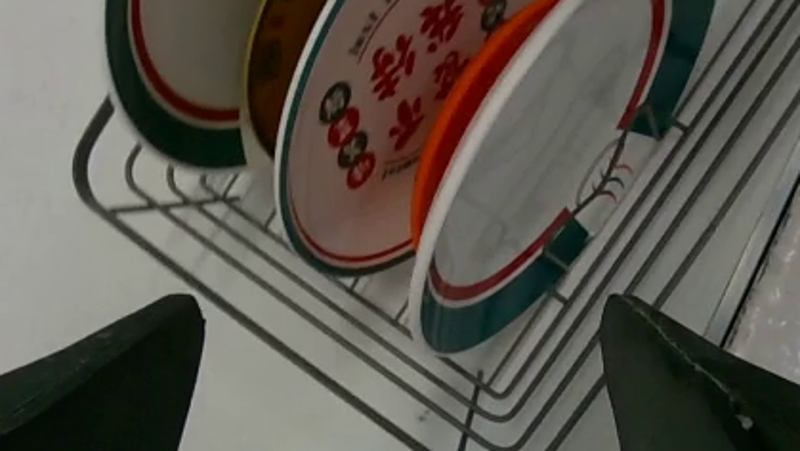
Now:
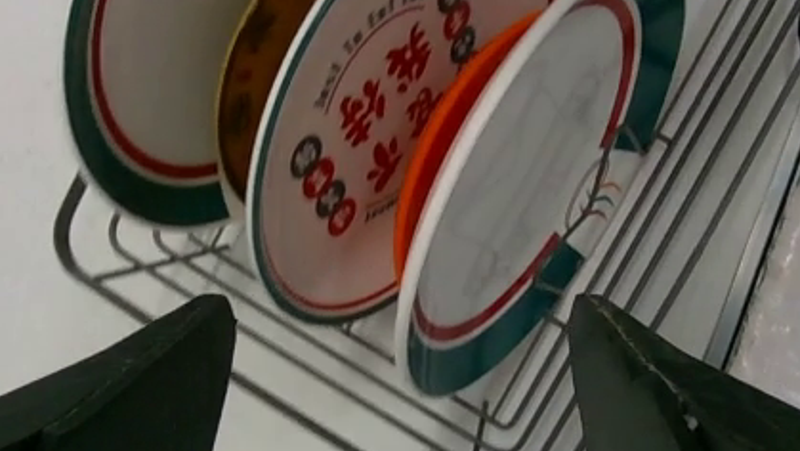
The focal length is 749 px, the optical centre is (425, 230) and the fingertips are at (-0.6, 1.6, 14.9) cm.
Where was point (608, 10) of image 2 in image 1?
out of view
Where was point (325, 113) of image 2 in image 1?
[358, 62]
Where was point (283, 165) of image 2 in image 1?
[313, 108]
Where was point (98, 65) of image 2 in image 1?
out of view
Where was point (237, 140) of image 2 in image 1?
[266, 84]
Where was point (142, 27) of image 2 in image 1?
out of view
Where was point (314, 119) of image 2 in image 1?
[346, 66]
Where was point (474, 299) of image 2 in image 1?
[481, 264]
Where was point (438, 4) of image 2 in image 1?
out of view
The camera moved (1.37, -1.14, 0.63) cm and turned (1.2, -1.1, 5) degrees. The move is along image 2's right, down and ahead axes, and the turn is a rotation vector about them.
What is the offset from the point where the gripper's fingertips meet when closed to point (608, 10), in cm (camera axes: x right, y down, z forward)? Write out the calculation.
In image 1: out of view, so can't triangulate
Estimated depth ≈ 28.6 cm
Right of the camera = (x − centre x) × depth ÷ focal length = (608 − 425) × 28.6 ÷ 749 = 7.0 cm
Down from the camera = (y − centre y) × depth ÷ focal length = (10 − 230) × 28.6 ÷ 749 = -8.4 cm
Offset = (right, down, depth) − fingertips = (7.0, -8.4, 28.6) − (-0.6, 1.6, 14.9) = (7.6, -10.0, 13.7) cm
Would the fingertips close on that exact spot? no
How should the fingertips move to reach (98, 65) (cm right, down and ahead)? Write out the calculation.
In image 1: out of view, so can't triangulate
Estimated depth ≈ 28.2 cm
Right of the camera = (x − centre x) × depth ÷ focal length = (98 − 425) × 28.2 ÷ 749 = -12.3 cm
Down from the camera = (y − centre y) × depth ÷ focal length = (65 − 230) × 28.2 ÷ 749 = -6.2 cm
Offset = (right, down, depth) − fingertips = (-12.3, -6.2, 28.2) − (-0.6, 1.6, 14.9) = (-11.7, -7.8, 13.3) cm
Would the fingertips close on that exact spot? no
